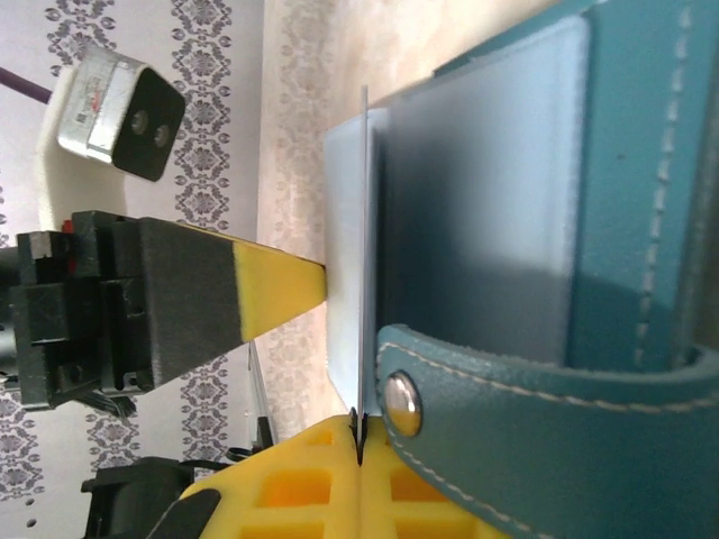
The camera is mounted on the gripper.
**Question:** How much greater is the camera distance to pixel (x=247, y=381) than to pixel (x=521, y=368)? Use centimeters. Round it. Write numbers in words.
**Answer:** Sixty-six centimetres

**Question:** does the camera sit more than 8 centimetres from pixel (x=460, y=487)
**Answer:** No

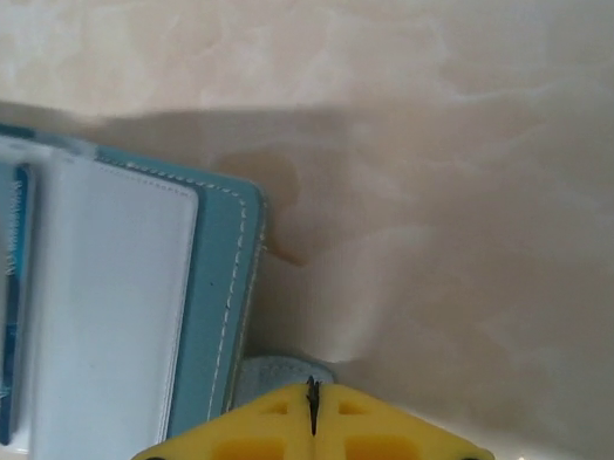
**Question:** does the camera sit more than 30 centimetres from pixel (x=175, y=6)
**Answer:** No

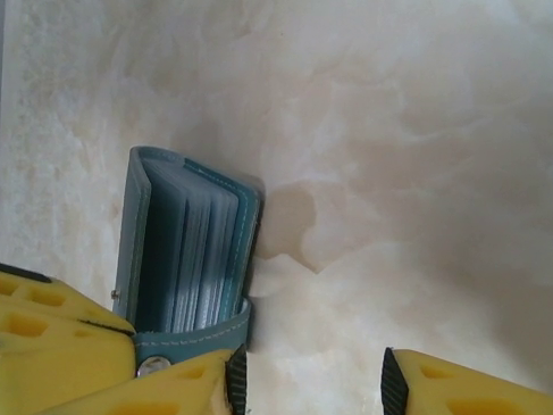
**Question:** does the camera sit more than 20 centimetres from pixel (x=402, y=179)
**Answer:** No

